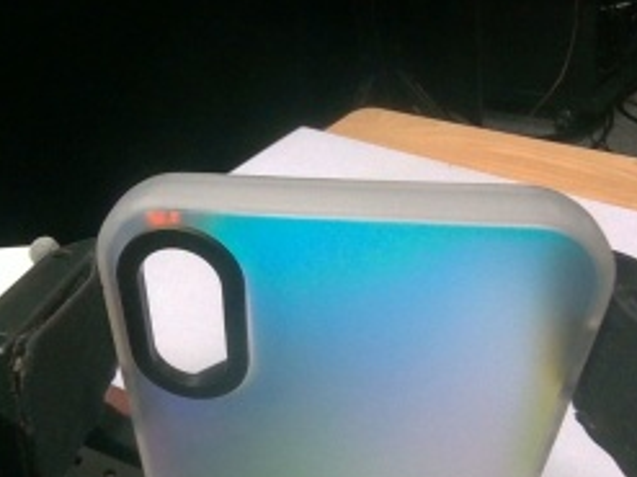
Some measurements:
The depth of the spot at [215, 76] is 1269 millimeters.
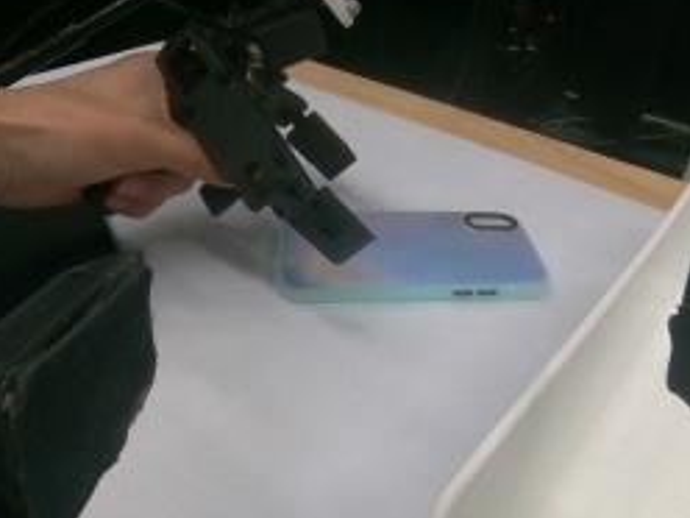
The depth of the spot at [532, 463] is 173 millimeters.
